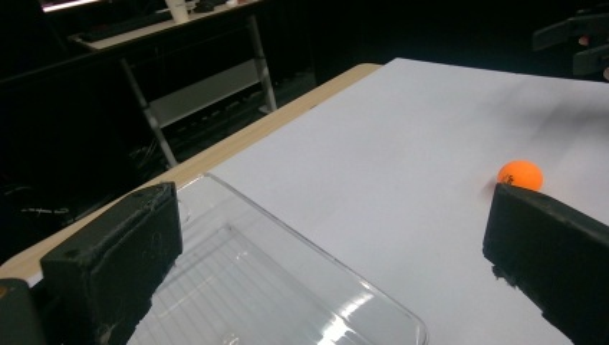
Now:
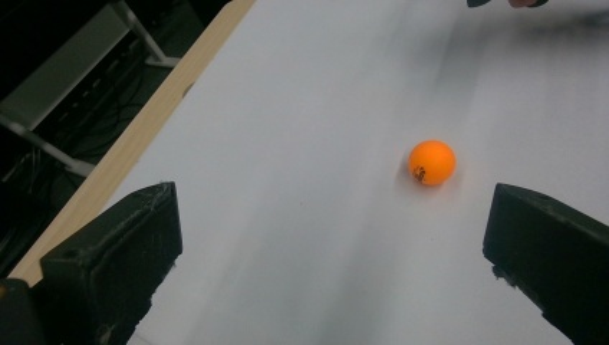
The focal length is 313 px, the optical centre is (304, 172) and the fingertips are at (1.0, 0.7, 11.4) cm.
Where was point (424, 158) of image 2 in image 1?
[513, 170]
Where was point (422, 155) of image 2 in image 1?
[512, 168]
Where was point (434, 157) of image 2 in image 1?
[523, 171]
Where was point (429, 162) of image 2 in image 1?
[518, 173]
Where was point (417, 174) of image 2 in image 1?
[505, 182]
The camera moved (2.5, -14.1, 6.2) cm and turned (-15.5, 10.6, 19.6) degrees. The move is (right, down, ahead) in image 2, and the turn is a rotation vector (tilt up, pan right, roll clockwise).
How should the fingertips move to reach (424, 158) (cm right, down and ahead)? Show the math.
Same point in image 1: (513, 170)
Lens distortion: small
With the camera's turn undone = (513, 170) rotated by (15.5, -10.6, -19.6) degrees = (423, 29)
Shift in y = 29 − 158 = -129 px
Pixels from centre = 29 − 172 = -143 px
Depth = (focal length × move down − pixels from centre × move ahead) / shift = (313 × (-14.1) − (-143) × 6.2) / (-129) = (-4413.3 − (-886.6)) / (-129) = -3526.7 / (-129) = 27.3 cm
Right of the camera = (x − centre x) × depth / focal length = (424 − 304) × 27.3 / 313 = 10.5 cm
Down from the camera = (y − centre y) × depth / focal length = (158 − 172) × 27.3 / 313 = -1.2 cm
From the fingertips = (right, down, depth) − fingertips = (10.5, -1.2, 27.3) − (1.0, 0.7, 11.4) = (9.5, -1.9, 15.9) cm
Between the fingers? no
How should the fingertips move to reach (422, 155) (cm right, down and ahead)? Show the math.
Same point in image 1: (512, 168)
Lens distortion: small
With the camera's turn undone = (512, 168) rotated by (15.5, -10.6, -19.6) degrees = (422, 28)
Shift in y = 28 − 155 = -127 px
Pixels from centre = 28 − 172 = -144 px
Depth = (focal length × move down − pixels from centre × move ahead) / shift = (313 × (-14.1) − (-144) × 6.2) / (-127) = (-4413.3 − (-892.8)) / (-127) = -3520.5 / (-127) = 27.7 cm
Right of the camera = (x − centre x) × depth / focal length = (422 − 304) × 27.7 / 313 = 10.4 cm
Down from the camera = (y − centre y) × depth / focal length = (155 − 172) × 27.7 / 313 = -1.5 cm
From the fingertips = (right, down, depth) − fingertips = (10.4, -1.5, 27.7) − (1.0, 0.7, 11.4) = (9.4, -2.2, 16.3) cm
Between the fingers? no
